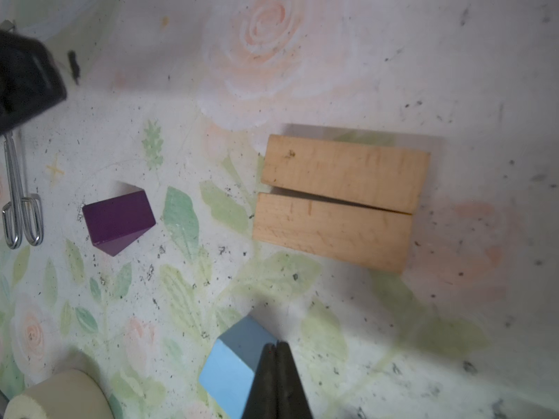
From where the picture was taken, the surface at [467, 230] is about 10.4 cm away.
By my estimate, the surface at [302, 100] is 13.5 cm from the camera.
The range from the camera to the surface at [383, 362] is 11.4 cm.
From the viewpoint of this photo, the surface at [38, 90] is 7.6 cm away.
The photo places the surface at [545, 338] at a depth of 9.3 cm.
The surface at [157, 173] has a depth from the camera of 17.8 cm.
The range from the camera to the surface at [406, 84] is 11.5 cm.
